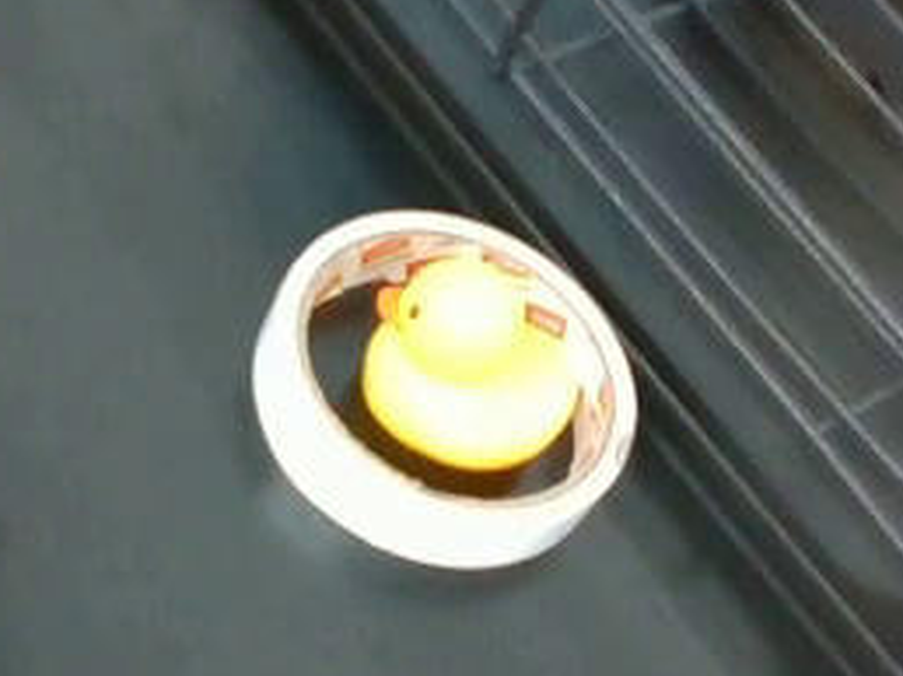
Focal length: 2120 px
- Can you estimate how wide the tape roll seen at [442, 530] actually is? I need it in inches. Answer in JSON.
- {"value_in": 3.5}
